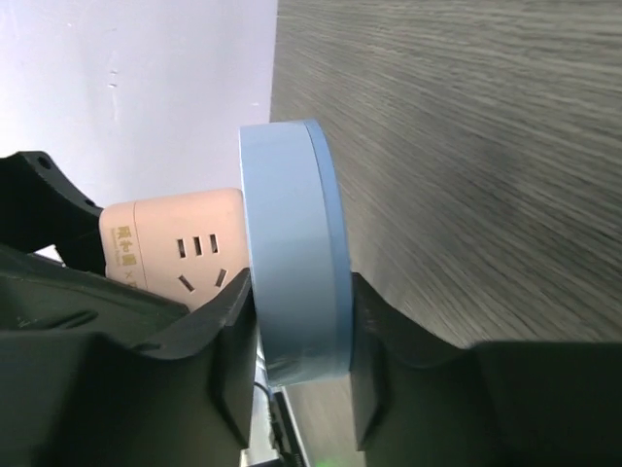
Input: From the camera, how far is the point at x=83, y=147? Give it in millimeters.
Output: About 442 mm
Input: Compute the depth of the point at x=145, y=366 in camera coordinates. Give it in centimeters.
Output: About 4.3 cm
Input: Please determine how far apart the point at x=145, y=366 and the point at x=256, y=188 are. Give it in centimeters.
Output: About 7.7 cm
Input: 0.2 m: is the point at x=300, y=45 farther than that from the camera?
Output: Yep
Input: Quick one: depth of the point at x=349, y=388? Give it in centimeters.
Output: About 27.3 cm
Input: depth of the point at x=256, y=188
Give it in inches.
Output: About 4.5 in
